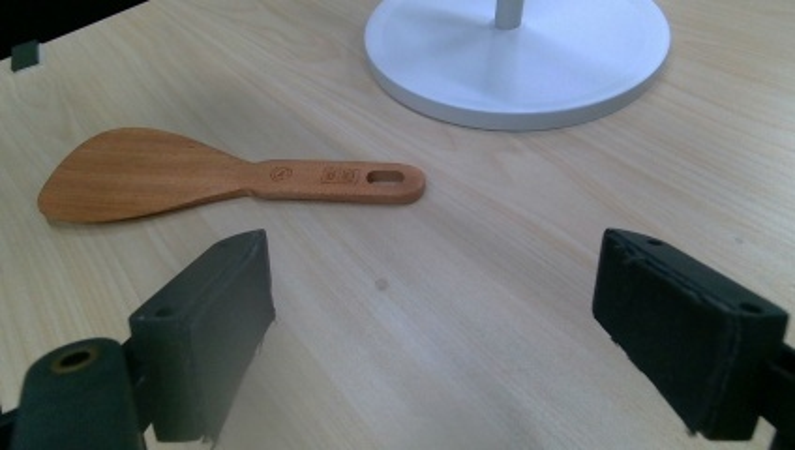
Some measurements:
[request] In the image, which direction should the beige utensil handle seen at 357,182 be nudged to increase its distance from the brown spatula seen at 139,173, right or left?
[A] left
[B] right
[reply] [B]
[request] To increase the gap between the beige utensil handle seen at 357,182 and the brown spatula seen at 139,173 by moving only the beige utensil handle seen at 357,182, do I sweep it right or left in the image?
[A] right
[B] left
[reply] [A]
